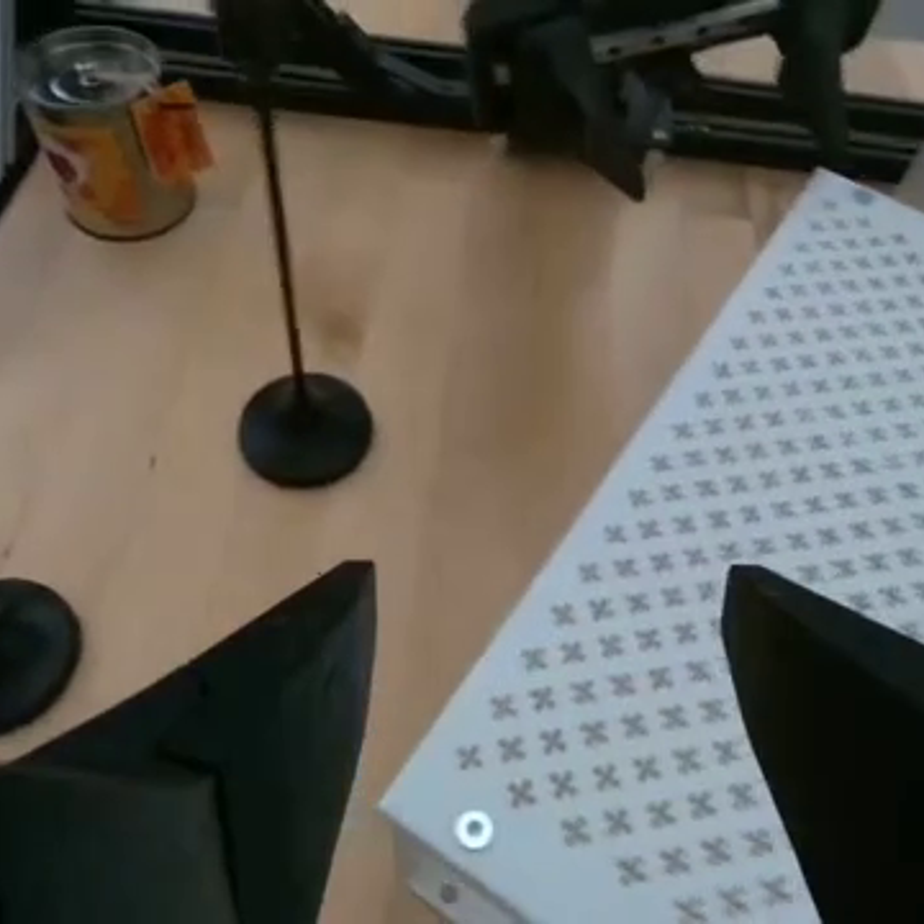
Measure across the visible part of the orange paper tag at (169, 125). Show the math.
Actual size ≈ 4.8 cm
Edges: (158, 91), (188, 179)
Size in pixels = √((188 − 158)² + (179 − 91)²) = 93 px
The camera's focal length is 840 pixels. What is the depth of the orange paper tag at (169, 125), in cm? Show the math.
Distance = focal length × actual size ÷ size in pixels = 840 × 4.8 ÷ 93 = 43.4 cm
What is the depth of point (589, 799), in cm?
21.1
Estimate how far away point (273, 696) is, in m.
0.069
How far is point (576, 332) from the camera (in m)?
0.480
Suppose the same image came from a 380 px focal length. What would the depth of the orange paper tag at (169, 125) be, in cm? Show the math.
Distance = focal length × actual size ÷ size in pixels = 380 × 4.8 ÷ 93 = 19.6 cm
